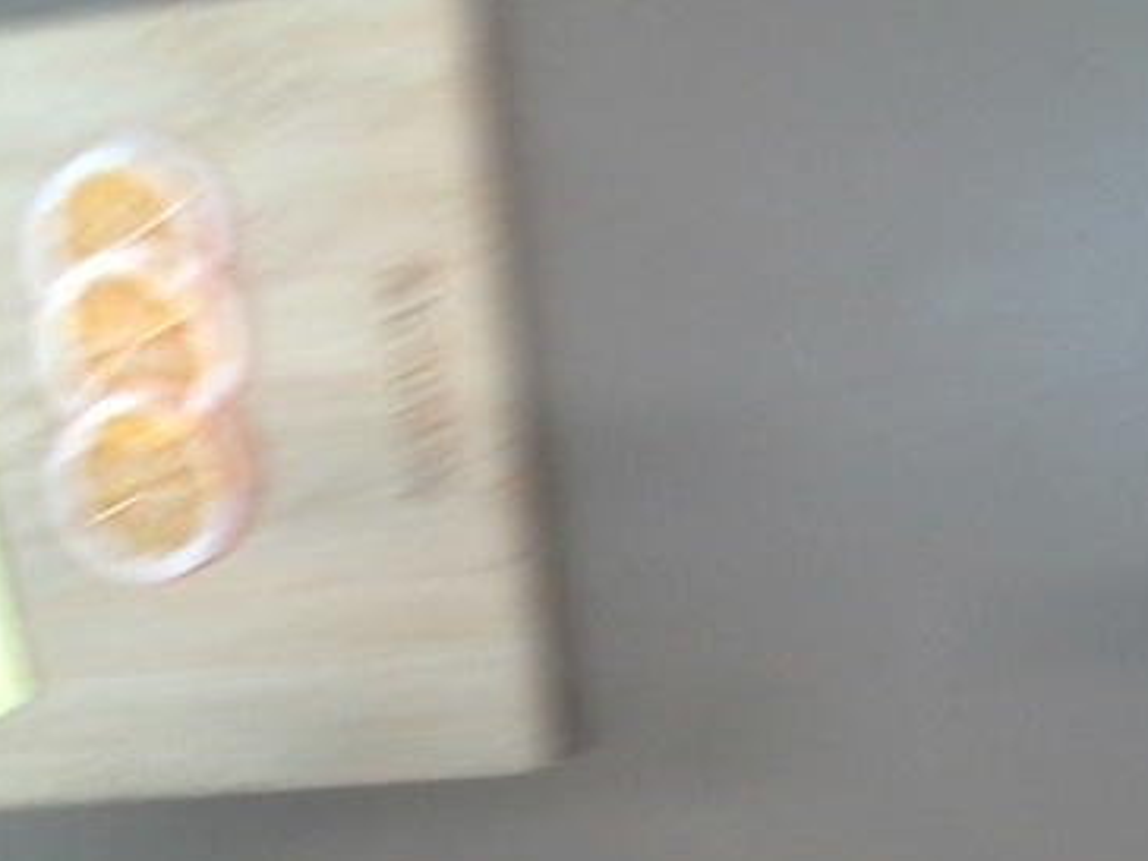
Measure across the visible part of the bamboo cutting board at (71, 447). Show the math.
Actual span ≈ 23.6 cm
Endpoints: (43, 26), (95, 800)
Span in the image = √((95 - 43)² + (800 - 26)²) = 776 px
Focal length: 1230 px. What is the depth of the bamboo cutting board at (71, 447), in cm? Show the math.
Depth = focal length × actual span / span in the image = 1230 × 23.6 / 776 = 37.4 cm
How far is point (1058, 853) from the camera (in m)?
0.366
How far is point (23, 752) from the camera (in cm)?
38.4
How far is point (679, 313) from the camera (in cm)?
36.1
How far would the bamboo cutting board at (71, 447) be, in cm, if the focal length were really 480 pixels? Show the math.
Depth = focal length × actual span / span in the image = 480 × 23.6 / 776 = 14.6 cm
